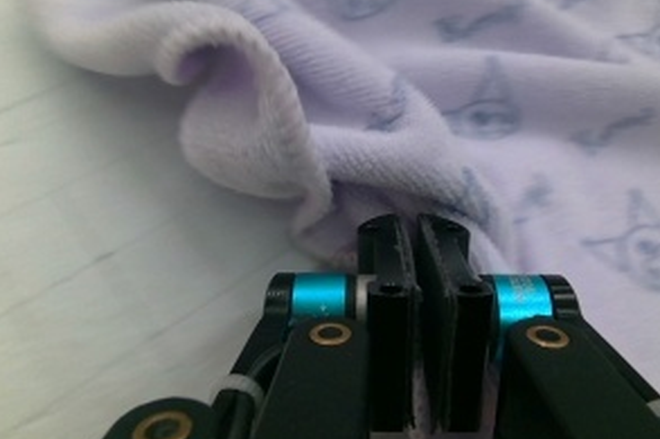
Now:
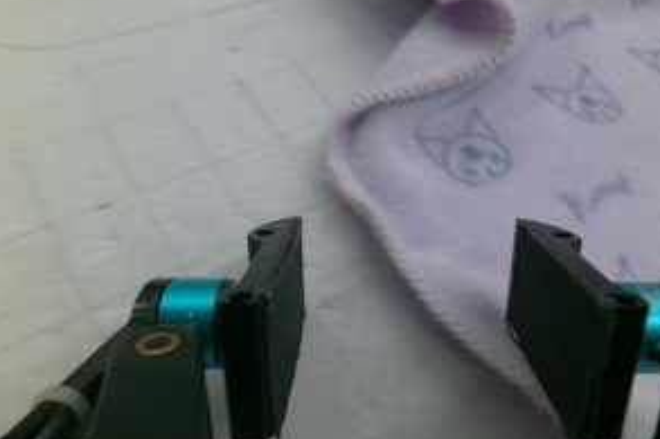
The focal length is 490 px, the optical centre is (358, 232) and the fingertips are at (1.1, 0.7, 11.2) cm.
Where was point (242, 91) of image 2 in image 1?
out of view
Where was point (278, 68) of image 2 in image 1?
[36, 198]
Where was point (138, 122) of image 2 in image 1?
out of view
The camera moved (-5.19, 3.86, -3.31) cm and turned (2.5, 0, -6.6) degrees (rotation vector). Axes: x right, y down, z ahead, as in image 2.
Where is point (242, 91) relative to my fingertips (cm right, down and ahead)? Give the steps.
In image 1: out of view, so can't triangulate
Depth ≈ 14.2 cm
Right of the camera = (x − centre x) × depth ÷ focal length = (242 − 358) × 14.2 ÷ 490 = -3.4 cm
Down from the camera = (y − centre y) × depth ÷ focal length = (91 − 232) × 14.2 ÷ 490 = -4.1 cm
Offset = (right, down, depth) − fingertips = (-3.4, -4.1, 14.2) − (1.1, 0.7, 11.2) = (-4.5, -4.8, 3.0) cm
Would the fingertips close on that exact spot? no
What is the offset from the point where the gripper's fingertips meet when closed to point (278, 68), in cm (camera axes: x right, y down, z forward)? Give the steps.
In image 1: (36, 198)
Lens distortion: small
Corrected for the turn = (36, 198) rotated by (-2.5, 0, 6.6) degrees = (42, 183)
Shift in x = 42 − 278 = -236 px
Pixels from centre = 42 − 358 = -316 px
Depth = (focal length × move right − pixels from centre × move ahead) ÷ shift = (490 × (-5.19) − (-316) × (-3.31)) ÷ (-236) = (-2543.1 − 1045.96) ÷ (-236) = -3589.06 ÷ (-236) = 15.2 cm
Right of the camera = (x − centre x) × depth ÷ focal length = (278 − 358) × 15.2 ÷ 490 = -2.5 cm
Down from the camera = (y − centre y) × depth ÷ focal length = (68 − 232) × 15.2 ÷ 490 = -5.1 cm
Offset = (right, down, depth) − fingertips = (-2.5, -5.1, 15.2) − (1.1, 0.7, 11.2) = (-3.6, -5.8, 4.0) cm
Would the fingertips close on that exact spot? no
